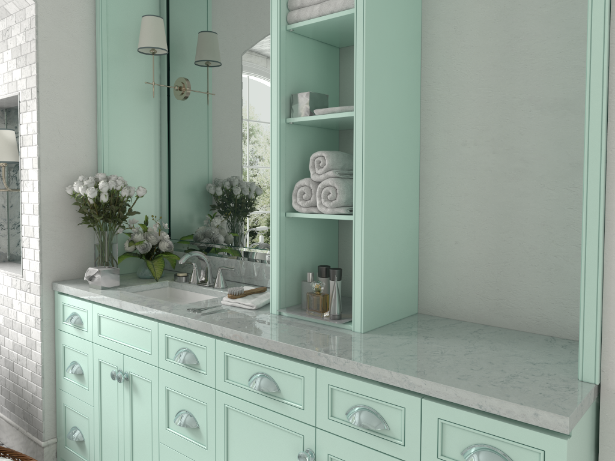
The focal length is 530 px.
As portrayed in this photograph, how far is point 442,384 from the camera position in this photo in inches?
60.5

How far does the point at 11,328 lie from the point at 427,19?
3050 millimetres

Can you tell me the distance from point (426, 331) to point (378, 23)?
122cm

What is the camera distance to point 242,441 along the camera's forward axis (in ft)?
6.94

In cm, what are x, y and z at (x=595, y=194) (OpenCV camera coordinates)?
(83, -4, 153)

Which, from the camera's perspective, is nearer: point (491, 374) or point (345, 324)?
point (491, 374)

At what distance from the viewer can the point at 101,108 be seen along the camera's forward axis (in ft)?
10.7

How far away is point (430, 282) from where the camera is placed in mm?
2354

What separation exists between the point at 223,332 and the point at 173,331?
35cm

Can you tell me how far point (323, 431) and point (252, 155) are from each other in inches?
65.3

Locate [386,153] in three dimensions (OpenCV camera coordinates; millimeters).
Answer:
(320, -222, 2154)

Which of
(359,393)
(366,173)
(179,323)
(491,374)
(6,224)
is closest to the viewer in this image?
(491,374)

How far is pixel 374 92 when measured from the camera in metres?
2.07

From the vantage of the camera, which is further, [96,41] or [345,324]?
[96,41]

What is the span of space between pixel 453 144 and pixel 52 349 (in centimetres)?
255

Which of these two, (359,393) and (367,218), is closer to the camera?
(359,393)

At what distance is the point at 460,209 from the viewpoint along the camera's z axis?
2.25 meters

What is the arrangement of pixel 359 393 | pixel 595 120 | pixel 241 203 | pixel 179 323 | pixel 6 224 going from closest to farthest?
pixel 595 120
pixel 359 393
pixel 179 323
pixel 241 203
pixel 6 224

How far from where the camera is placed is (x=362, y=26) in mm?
2021

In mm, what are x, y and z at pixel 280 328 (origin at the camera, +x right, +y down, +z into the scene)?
(-107, 483, 2129)

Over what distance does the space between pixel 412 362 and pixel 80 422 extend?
2162 millimetres

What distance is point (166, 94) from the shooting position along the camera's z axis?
139 inches

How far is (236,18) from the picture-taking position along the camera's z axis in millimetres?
3096
